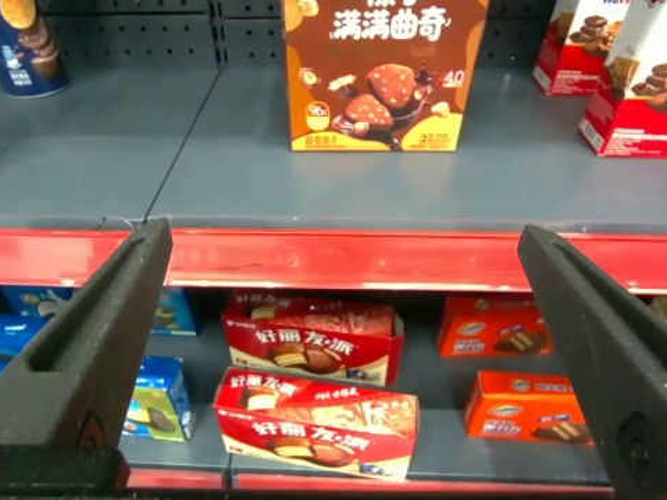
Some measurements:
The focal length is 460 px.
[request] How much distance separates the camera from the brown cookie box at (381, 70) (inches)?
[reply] About 13.2 in.
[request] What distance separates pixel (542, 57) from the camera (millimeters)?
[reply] 484 mm, roughly.
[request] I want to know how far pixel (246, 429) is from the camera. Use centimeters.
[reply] Its depth is about 57.0 cm.
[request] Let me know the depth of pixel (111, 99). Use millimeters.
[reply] Looks like 468 mm.
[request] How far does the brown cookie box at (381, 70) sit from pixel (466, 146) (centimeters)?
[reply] Somewhere around 10.6 cm.
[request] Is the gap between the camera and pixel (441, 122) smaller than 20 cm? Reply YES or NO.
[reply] NO
